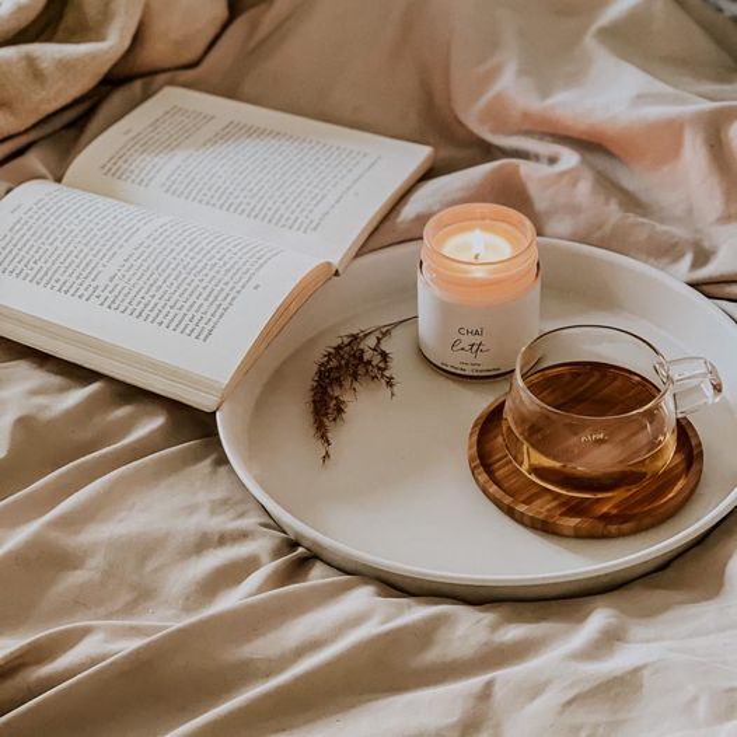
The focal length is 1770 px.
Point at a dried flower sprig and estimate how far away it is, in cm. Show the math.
Pixel: (348, 376)
Edges: (314, 430), (407, 317)
Span in pixels = √((407 - 314)² + (430 - 317)²) = 146 px
Physical span ≈ 8.7 cm
Depth = focal length · physical span / span in pixels = 1770 · 8.7 / 146 = 105.5 cm
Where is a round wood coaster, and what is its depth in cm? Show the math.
Pixel: (580, 509)
Edges: (474, 475), (687, 498)
Span in pixels = √((687 - 474)² + (498 - 475)²) = 214 px
Physical span ≈ 11.5 cm
Depth = focal length · physical span / span in pixels = 1770 · 11.5 / 214 = 95.1 cm
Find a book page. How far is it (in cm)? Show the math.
Pixel: (250, 171)
Edges: (87, 149), (401, 191)
Span in pixels = √((401 - 87)² + (191 - 149)²) = 317 px
Physical span ≈ 20.8 cm
Depth = focal length · physical span / span in pixels = 1770 · 20.8 / 317 = 116.1 cm
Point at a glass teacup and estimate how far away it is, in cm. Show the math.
Pixel: (600, 409)
Edges: (505, 432), (720, 381)
Span in pixels = √((720 - 505)² + (432 - 381)²) = 221 px
Physical span ≈ 12.0 cm
Depth = focal length · physical span / span in pixels = 1770 · 12.0 / 221 = 96.1 cm
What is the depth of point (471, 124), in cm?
115.6
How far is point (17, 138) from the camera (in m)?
1.184
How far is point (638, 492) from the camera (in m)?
0.956
